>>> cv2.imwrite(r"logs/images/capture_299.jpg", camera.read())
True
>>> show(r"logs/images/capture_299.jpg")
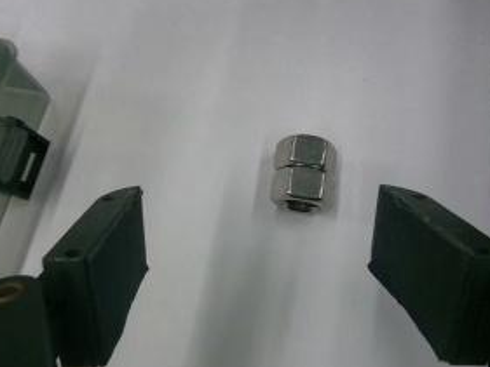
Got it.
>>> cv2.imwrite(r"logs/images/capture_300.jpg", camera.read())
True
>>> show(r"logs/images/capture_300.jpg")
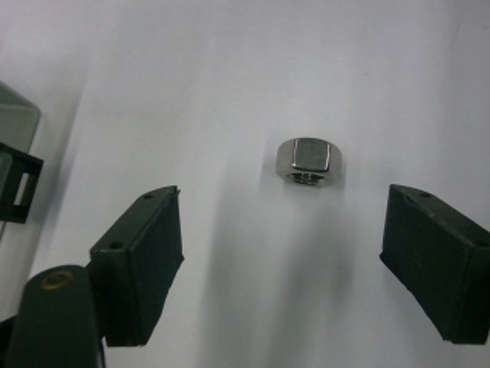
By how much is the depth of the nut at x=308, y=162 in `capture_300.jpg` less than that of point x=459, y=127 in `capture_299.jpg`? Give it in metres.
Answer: 0.052 meters
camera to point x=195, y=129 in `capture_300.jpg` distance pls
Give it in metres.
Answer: 0.142 meters
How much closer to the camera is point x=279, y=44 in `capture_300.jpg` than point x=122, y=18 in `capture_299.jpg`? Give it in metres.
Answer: 0.036 meters
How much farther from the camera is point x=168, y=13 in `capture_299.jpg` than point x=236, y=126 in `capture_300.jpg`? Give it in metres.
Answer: 0.044 meters
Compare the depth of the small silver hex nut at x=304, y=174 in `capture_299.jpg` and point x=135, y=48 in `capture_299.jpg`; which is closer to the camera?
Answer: The small silver hex nut at x=304, y=174 in `capture_299.jpg`
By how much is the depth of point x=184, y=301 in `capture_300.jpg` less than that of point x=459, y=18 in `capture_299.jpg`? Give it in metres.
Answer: 0.055 meters
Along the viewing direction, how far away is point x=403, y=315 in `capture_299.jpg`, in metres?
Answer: 0.141 meters
